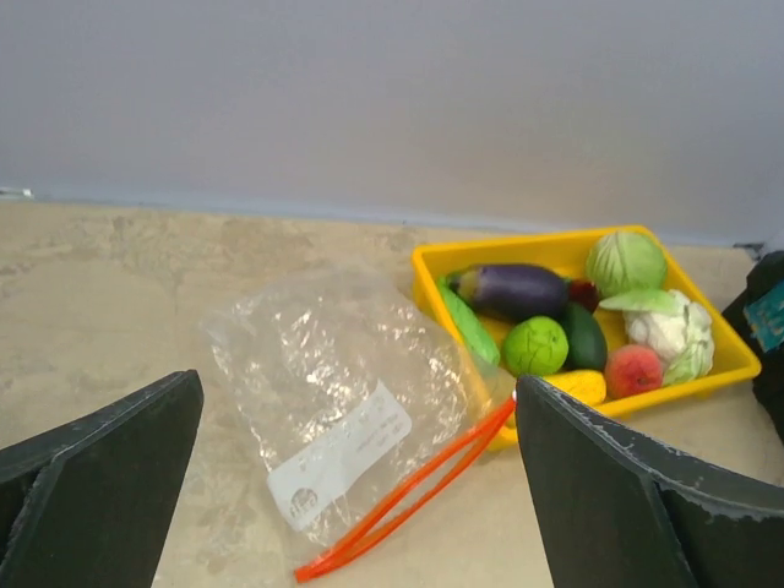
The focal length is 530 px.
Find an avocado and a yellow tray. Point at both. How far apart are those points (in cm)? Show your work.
Avocado: at (587, 343), depth ≈ 59.1 cm
Yellow tray: at (557, 250), depth ≈ 71.1 cm
Offset across the image ≈ 11.5 cm
Depth offset = 71.1 - 59.1 = 12.0 cm
Distance = √(offset across the image² + depth offset²) = √(11.5² + 12.0²) = 16.6 cm
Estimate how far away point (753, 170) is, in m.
0.771
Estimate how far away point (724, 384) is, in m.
0.589
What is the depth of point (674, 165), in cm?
74.1
